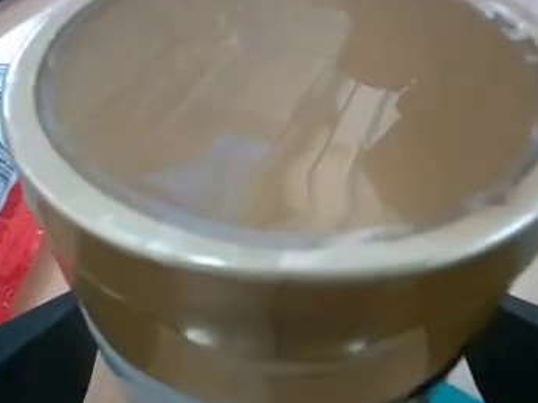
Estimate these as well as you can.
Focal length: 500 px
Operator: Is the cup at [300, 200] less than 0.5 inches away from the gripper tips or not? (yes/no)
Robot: No.
